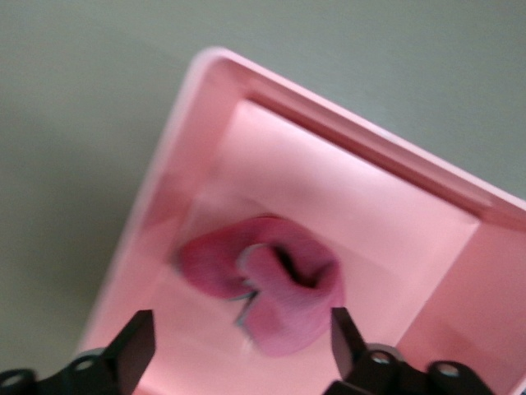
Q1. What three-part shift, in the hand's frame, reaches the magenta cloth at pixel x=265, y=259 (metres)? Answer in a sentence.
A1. You'd move 0.012 m right, 0.003 m up and 0.084 m forward.

